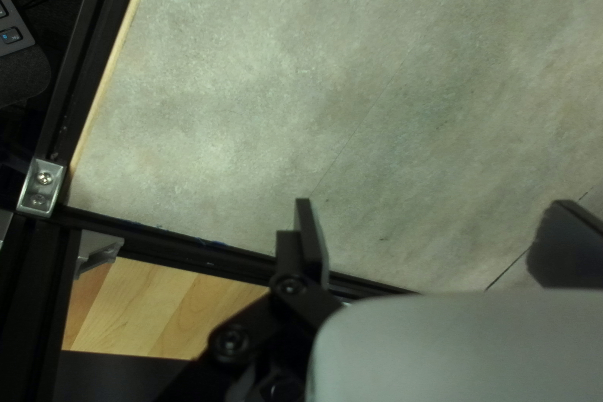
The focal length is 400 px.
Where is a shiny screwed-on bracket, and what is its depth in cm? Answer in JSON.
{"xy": [41, 187], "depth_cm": 24.9}
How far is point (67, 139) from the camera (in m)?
0.245
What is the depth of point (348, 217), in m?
0.351
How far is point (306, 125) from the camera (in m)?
0.284
